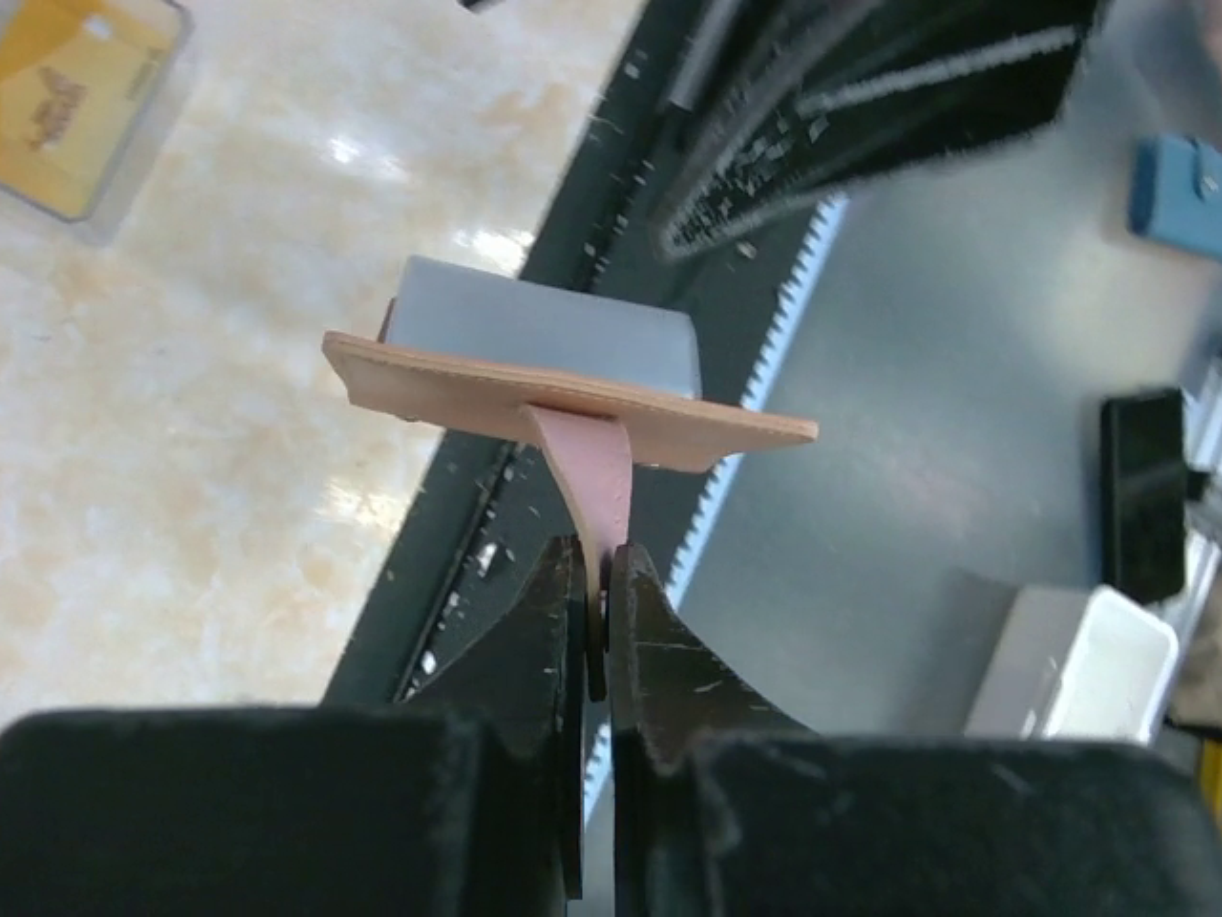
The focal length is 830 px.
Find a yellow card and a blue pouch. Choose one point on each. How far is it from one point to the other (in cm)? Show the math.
Yellow card: at (39, 128), depth ≈ 32.8 cm
Blue pouch: at (1192, 182), depth ≈ 60.4 cm
Difference in the image plane ≈ 66.9 cm
Depth difference = 60.4 - 32.8 = 27.6 cm
Straight-line distance = sqrt(difference in the image plane^2 + depth difference^2) = sqrt(66.9^2 + 27.6^2) = 72.4 cm
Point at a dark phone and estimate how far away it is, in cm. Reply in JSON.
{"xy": [1140, 419], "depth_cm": 61.3}
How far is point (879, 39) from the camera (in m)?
0.139
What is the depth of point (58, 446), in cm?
36.1
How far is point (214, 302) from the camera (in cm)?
38.1
